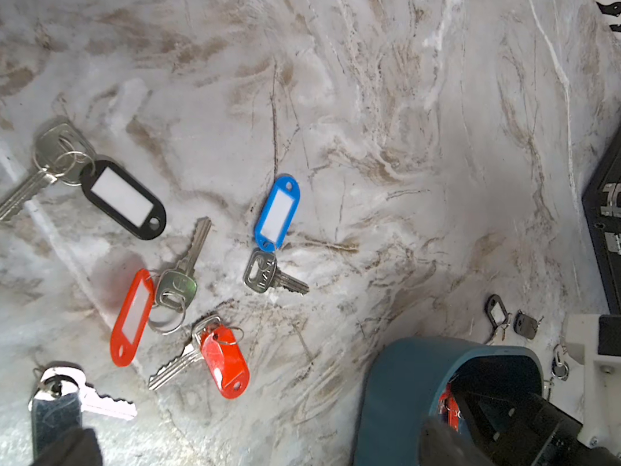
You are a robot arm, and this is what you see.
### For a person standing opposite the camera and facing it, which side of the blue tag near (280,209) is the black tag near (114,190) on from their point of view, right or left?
right

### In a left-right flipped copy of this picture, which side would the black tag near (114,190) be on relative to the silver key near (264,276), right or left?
right

